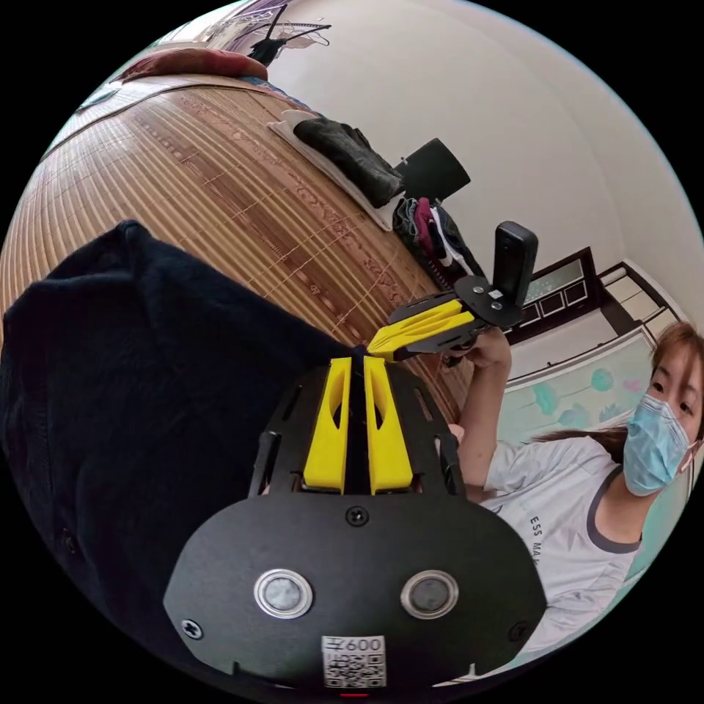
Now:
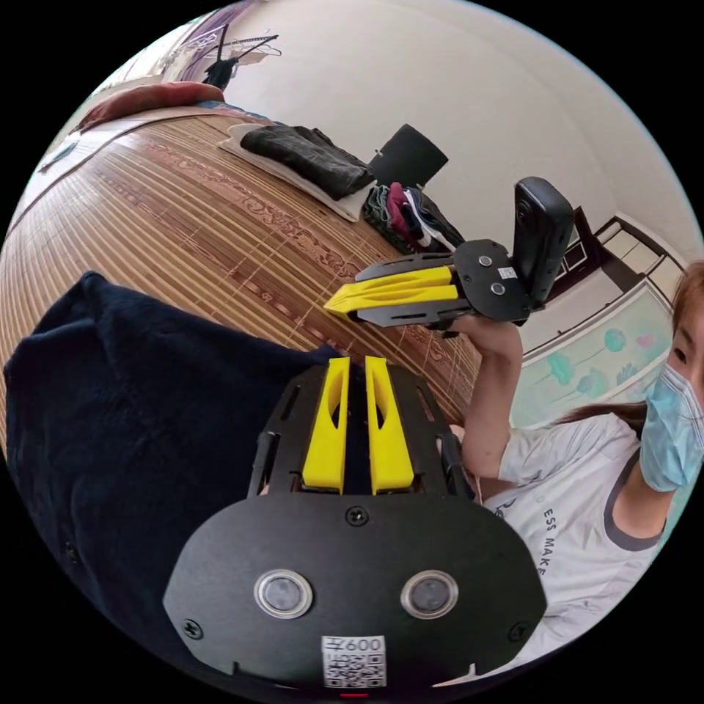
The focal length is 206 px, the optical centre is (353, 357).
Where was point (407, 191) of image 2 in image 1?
[433, 209]
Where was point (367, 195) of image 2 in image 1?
[396, 205]
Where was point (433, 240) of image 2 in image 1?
[454, 261]
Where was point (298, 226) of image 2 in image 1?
[346, 227]
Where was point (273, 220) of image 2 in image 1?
[324, 216]
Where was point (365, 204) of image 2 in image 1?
[394, 214]
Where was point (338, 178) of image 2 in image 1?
[382, 187]
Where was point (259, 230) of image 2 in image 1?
[312, 222]
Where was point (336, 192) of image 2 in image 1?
[377, 200]
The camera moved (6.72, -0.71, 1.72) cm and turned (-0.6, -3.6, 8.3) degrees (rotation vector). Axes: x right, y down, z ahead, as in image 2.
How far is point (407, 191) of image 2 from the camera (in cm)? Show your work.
In image 1: (433, 209)
Lens distortion: too large to triangulate
Estimated depth ≈ 62.6 cm
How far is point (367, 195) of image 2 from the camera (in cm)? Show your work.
In image 1: (396, 205)
Lens distortion: too large to triangulate
Estimated depth ≈ 60.3 cm
